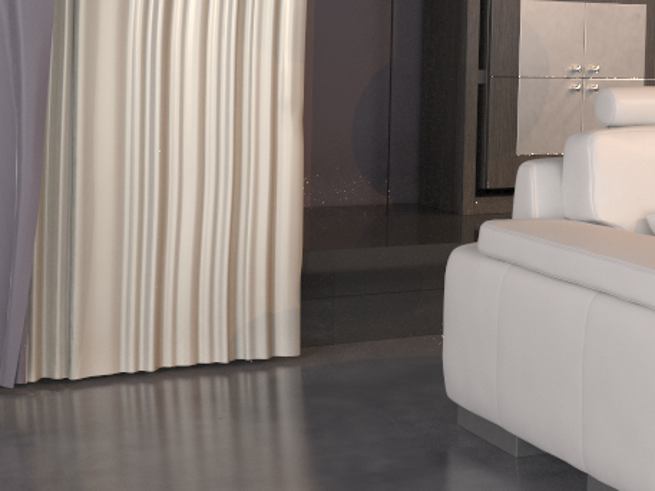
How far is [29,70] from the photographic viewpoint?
3283 millimetres

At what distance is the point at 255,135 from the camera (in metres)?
3.72

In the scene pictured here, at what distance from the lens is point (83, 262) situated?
11.7 feet

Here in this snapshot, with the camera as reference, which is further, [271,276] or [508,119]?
[508,119]

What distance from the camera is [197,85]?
11.9 feet

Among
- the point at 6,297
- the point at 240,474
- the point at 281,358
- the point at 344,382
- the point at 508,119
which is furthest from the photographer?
the point at 508,119

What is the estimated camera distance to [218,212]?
372cm

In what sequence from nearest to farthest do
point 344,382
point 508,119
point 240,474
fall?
point 240,474, point 344,382, point 508,119

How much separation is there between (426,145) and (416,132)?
10 cm

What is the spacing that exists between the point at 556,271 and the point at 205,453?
0.93 meters

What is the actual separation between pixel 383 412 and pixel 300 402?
23 centimetres

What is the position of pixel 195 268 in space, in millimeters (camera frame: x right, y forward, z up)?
(-374, 3715, -61)

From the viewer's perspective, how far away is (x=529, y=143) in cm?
496

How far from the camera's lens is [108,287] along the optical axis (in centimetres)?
362

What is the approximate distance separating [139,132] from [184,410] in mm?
778

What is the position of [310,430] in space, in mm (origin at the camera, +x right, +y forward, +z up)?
(-38, 3203, -448)

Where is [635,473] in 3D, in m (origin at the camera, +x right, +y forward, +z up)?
(0.60, 2.51, -0.45)

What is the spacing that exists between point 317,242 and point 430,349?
0.52 metres

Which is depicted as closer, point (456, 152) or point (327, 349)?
point (327, 349)

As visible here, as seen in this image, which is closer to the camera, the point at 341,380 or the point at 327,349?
the point at 341,380

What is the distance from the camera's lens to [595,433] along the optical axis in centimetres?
262

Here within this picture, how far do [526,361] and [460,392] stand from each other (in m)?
0.35

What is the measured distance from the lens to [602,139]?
10.0ft
